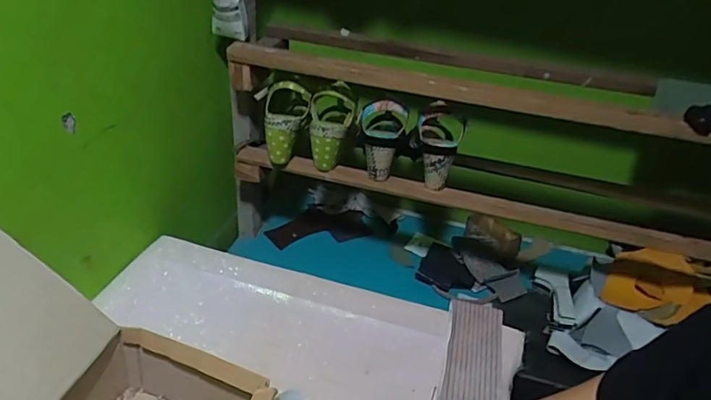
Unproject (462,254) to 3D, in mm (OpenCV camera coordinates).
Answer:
(235, 120, 1085)

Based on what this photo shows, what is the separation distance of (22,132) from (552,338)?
2.931 feet

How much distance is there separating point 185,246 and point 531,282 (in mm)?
694

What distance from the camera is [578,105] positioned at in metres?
0.744

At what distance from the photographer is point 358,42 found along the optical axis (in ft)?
3.039

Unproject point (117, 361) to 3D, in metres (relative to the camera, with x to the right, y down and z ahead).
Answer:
(-0.292, 0.198, 0.606)

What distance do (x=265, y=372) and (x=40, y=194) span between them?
1.195ft

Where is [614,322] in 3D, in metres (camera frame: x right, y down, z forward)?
(0.475, 0.224, 0.907)

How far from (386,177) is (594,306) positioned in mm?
461

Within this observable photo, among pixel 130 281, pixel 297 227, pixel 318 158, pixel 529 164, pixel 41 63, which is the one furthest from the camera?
pixel 297 227

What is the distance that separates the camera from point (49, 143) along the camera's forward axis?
606mm

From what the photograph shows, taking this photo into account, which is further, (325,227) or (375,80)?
(325,227)

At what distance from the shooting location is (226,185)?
1.088m

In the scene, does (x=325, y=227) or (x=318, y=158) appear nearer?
(x=318, y=158)

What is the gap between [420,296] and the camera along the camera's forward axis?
110.6 centimetres

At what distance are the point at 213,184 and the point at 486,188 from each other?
0.577 metres

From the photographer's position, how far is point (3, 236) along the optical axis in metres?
0.517

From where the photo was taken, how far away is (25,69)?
0.559m

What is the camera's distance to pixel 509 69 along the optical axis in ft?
2.964

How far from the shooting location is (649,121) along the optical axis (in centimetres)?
72.7

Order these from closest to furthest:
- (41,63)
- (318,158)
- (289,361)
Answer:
1. (41,63)
2. (289,361)
3. (318,158)

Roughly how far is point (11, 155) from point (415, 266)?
781 millimetres

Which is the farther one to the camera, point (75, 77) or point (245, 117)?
point (245, 117)
